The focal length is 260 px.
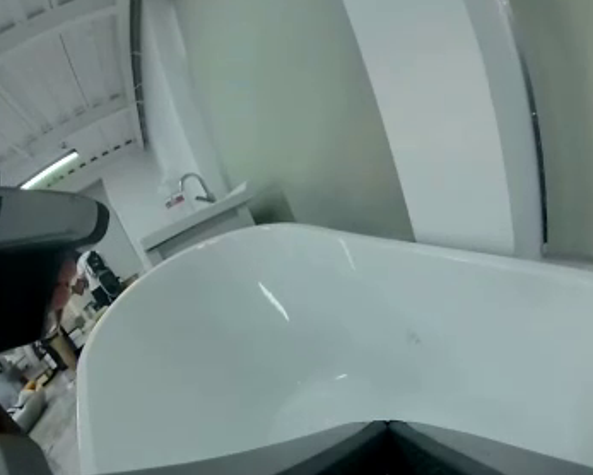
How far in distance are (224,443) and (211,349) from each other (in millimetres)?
304

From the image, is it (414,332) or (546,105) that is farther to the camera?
(414,332)

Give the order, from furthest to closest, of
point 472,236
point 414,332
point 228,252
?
point 228,252, point 414,332, point 472,236

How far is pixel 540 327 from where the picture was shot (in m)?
0.228

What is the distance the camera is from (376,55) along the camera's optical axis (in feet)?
1.280

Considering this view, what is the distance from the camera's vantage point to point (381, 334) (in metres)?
0.560

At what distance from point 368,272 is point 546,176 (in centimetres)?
42.5

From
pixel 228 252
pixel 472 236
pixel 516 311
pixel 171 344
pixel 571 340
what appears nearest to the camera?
pixel 571 340

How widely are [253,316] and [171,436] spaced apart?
47.1 centimetres

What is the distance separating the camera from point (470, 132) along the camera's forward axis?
1.007ft

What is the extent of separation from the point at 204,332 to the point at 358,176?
2.322 ft

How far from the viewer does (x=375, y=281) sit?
0.552 metres

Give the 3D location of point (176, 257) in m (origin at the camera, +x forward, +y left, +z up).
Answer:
(0.953, 0.429, -0.059)

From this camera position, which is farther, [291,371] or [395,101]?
[291,371]

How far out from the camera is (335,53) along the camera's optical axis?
678mm

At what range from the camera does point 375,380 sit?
0.607 meters

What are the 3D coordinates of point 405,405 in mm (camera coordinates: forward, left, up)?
(498, -243, -408)

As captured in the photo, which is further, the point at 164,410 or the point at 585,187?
the point at 164,410

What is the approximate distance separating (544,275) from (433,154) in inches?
9.97

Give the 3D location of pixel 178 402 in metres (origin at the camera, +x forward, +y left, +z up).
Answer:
(0.723, 0.401, -0.479)

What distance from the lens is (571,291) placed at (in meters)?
0.189

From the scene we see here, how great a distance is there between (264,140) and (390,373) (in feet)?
3.583

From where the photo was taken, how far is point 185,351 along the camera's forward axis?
0.805 meters
